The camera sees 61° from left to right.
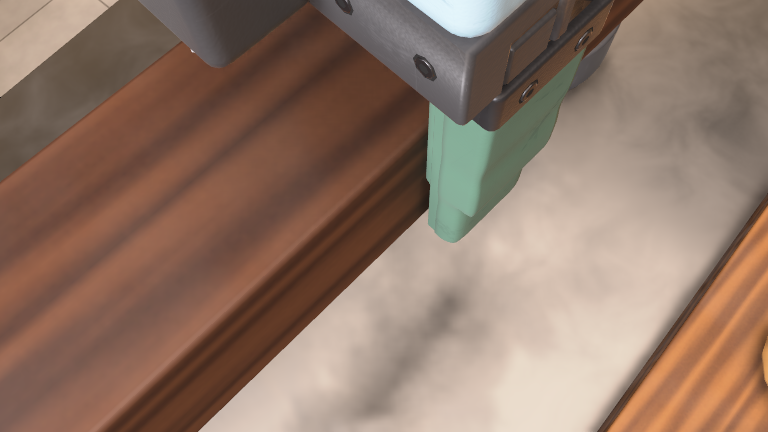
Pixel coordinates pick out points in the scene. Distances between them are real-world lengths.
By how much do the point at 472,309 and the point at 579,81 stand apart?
0.21m

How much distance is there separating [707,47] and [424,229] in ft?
0.98

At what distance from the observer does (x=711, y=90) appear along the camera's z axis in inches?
21.63

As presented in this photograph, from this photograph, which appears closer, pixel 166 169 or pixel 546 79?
pixel 546 79

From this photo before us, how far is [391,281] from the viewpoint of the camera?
49.7cm

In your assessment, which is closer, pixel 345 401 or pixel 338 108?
pixel 338 108

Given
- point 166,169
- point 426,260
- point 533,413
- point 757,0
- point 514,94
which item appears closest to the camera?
point 514,94

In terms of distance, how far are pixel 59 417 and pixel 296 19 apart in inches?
3.93

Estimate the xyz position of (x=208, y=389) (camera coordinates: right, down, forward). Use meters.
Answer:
(-0.041, 0.040, 0.152)

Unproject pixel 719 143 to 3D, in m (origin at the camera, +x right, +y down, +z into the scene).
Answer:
(0.272, -0.059, 0.531)

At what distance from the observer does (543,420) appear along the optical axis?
0.46m

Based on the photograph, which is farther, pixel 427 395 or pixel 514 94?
pixel 427 395

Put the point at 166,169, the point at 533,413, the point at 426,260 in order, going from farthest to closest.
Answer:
the point at 426,260 > the point at 533,413 > the point at 166,169

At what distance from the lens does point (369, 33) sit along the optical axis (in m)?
0.10

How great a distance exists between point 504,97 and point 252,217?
0.197 feet

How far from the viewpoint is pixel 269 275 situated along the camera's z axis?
134 millimetres

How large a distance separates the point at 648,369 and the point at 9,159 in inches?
20.62

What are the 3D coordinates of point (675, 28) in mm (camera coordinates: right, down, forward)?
(255, -164, 573)

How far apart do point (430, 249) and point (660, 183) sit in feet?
0.63

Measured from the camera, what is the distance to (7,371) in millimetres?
128

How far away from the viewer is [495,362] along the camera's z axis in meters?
0.47

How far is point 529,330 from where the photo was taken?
480mm

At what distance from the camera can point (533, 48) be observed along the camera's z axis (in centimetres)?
10.3
